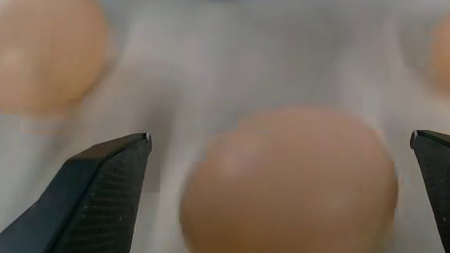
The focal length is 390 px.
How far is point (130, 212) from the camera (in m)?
0.084
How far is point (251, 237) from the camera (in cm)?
7.5
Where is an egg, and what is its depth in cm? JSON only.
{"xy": [290, 196], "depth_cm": 7.8}
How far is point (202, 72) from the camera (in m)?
0.143
